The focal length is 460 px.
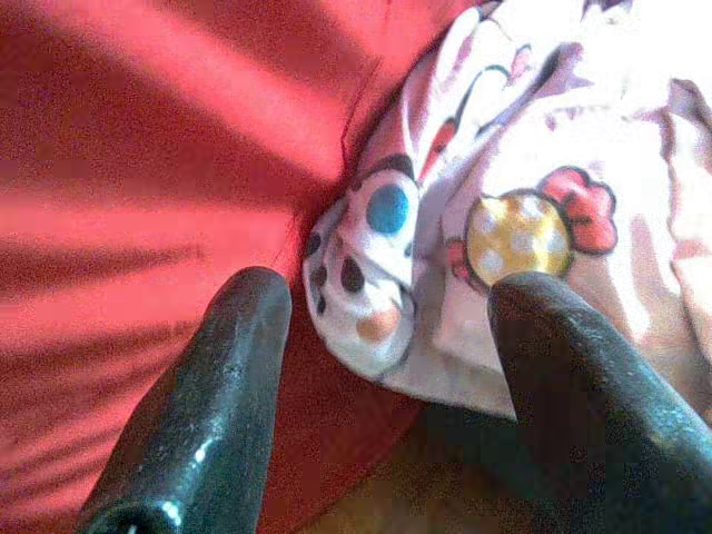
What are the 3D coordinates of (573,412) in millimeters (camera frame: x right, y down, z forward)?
(34, 23, 68)

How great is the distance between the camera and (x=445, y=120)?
295 mm

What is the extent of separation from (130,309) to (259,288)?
124 mm

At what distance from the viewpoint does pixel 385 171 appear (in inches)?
11.09

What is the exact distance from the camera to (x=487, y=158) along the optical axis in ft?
0.997

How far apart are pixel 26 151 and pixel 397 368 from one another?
271 millimetres

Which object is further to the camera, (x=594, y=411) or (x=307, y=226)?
(x=307, y=226)

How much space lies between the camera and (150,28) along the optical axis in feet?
0.357

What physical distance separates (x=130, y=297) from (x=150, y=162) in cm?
6.6

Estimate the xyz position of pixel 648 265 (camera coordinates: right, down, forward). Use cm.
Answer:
(17.4, 0.0, 26.1)

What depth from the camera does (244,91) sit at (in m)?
0.154

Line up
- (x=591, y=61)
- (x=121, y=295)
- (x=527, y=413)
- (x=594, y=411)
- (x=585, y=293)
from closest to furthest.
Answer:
1. (x=594, y=411)
2. (x=527, y=413)
3. (x=121, y=295)
4. (x=585, y=293)
5. (x=591, y=61)

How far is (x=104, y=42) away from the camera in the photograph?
0.333 ft

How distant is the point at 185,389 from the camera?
0.062 m

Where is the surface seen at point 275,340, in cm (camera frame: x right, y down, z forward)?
(-1.6, 1.5, 8.7)

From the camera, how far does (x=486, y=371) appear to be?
311 mm

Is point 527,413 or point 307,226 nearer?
point 527,413

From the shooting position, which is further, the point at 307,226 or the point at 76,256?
the point at 307,226

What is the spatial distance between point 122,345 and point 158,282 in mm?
34

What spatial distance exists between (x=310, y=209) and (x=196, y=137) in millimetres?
142

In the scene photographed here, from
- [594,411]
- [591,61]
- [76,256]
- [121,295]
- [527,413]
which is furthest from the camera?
[591,61]

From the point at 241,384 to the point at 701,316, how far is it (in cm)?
27.6

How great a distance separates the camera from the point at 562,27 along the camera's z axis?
35.5 centimetres
